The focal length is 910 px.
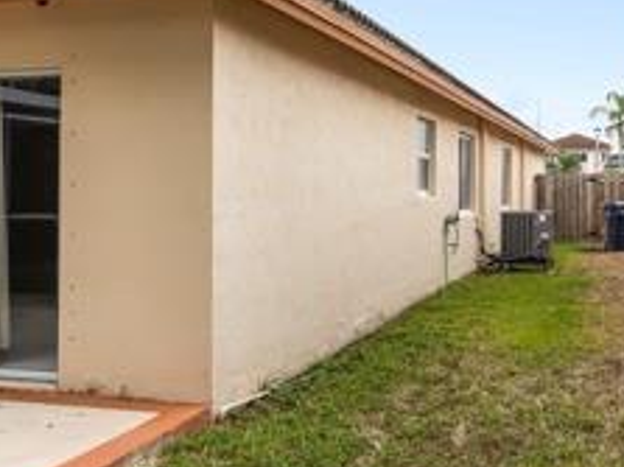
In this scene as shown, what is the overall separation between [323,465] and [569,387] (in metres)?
2.48

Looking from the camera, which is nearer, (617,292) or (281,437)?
(281,437)

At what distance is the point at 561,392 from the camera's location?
6650mm

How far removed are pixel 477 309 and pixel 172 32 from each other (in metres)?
6.08

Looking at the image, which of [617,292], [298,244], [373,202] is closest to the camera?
[298,244]

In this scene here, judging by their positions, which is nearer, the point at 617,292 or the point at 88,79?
the point at 88,79

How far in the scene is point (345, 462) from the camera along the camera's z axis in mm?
5217

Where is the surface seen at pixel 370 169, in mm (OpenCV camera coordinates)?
(638, -698, 9737)

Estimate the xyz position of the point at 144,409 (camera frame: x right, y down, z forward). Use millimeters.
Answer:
(-1032, 1083, 6102)

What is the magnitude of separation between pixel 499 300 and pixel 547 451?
641 centimetres

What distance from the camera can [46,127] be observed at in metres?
6.57

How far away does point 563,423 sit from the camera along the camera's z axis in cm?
584

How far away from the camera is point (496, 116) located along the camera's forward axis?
55.0 ft

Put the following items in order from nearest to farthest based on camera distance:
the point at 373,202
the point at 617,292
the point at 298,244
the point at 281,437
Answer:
the point at 281,437
the point at 298,244
the point at 373,202
the point at 617,292

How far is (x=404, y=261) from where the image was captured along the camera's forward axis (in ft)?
36.4

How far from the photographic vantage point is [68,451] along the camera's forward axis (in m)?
5.25

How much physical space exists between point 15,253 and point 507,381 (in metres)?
3.71

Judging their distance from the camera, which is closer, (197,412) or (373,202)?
(197,412)

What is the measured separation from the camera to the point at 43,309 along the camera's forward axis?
22.0 ft

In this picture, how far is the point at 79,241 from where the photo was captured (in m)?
6.46

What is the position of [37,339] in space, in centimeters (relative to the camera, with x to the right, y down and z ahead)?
(-188, 71, 677)

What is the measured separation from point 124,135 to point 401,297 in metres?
5.47

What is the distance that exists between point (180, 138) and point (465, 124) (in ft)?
32.7
